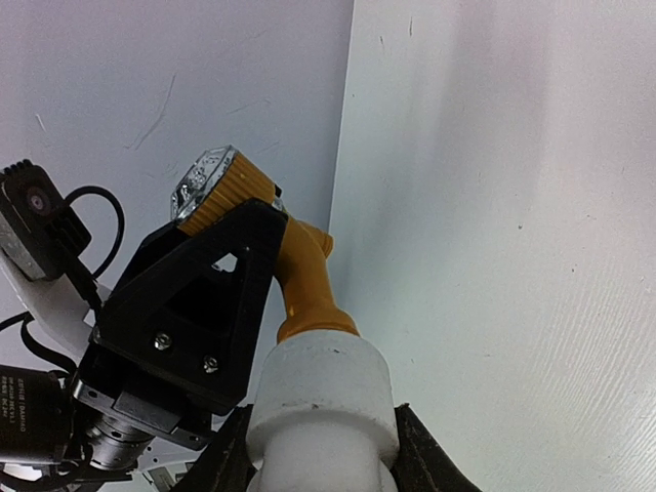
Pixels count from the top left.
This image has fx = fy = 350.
the surface at x=510, y=345 distance from viewpoint (inches): 10.3
estimated depth of the surface at x=76, y=408 (inches): 6.0
the surface at x=390, y=215 to the surface at x=86, y=479 depth separation (inches): 10.1
depth to the surface at x=260, y=68 (inches): 18.2
the surface at x=86, y=479 / the surface at x=272, y=260 distance (inches): 8.3
closer one (the surface at x=153, y=204, the surface at x=272, y=260): surface at x=272, y=260
